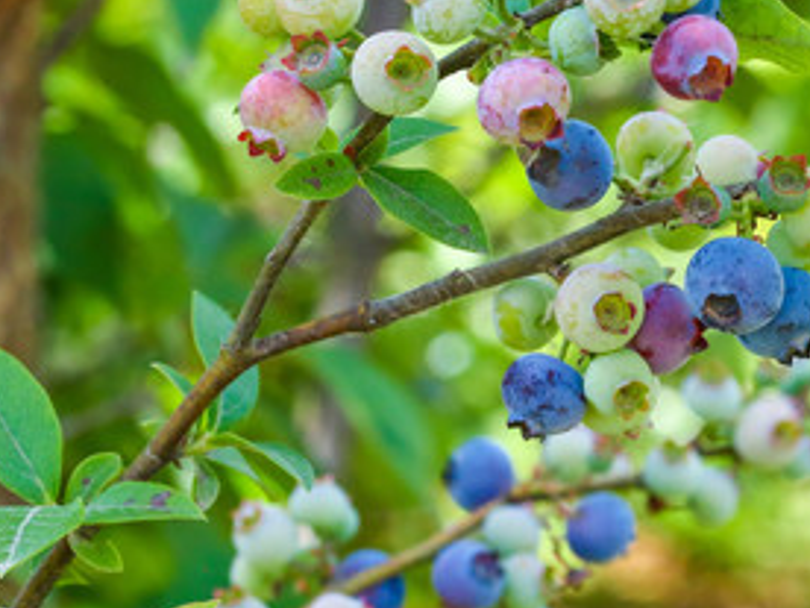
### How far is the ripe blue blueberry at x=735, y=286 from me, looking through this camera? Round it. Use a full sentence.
The depth of the ripe blue blueberry at x=735, y=286 is 36 cm.

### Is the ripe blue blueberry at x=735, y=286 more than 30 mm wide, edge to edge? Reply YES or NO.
NO

